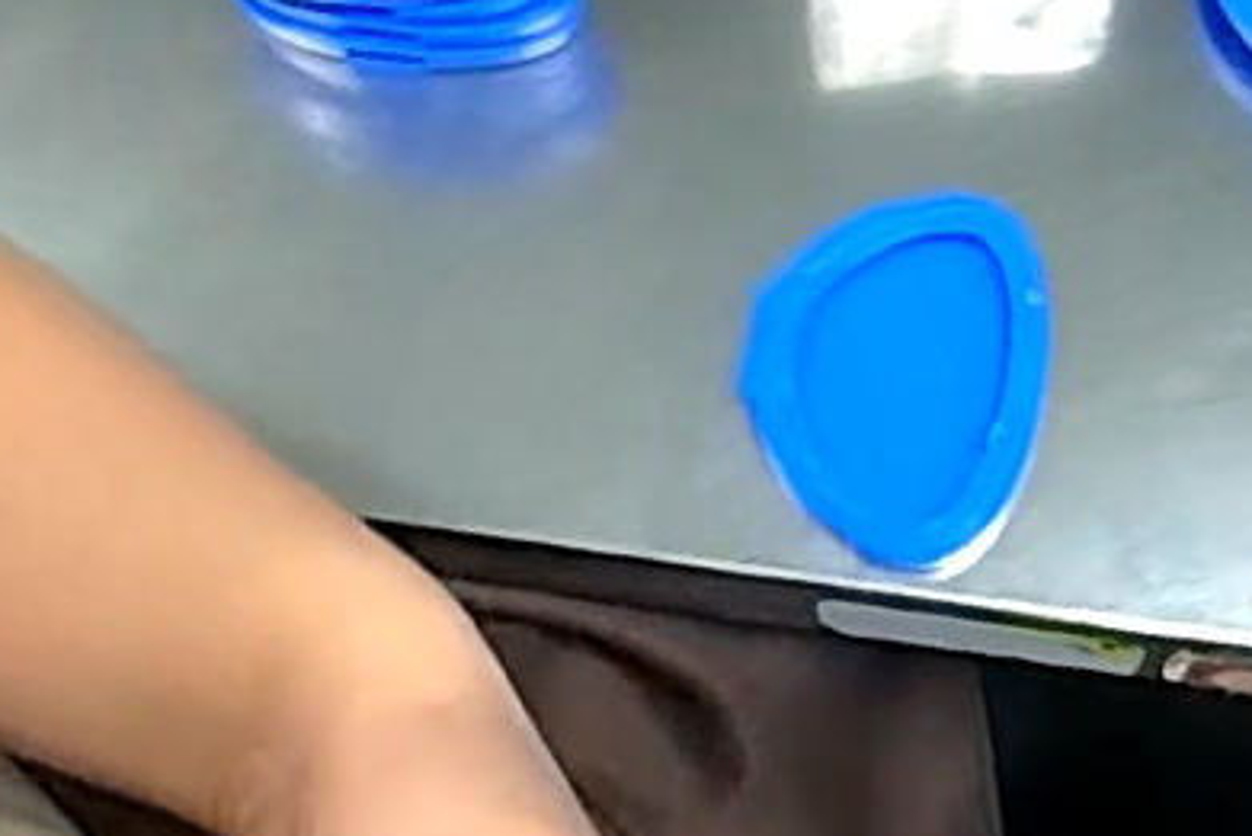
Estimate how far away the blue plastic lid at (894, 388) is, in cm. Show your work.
Edge pixels: (894, 202), (896, 576)
True size ~ 9.4 cm
Size in the image = sqrt((896 - 894)**2 + (576 - 202)**2) = 374 px
Focal length ~ 1800 px
Depth = focal length * true size / size in the image = 1800 * 9.4 / 374 = 45.2 cm
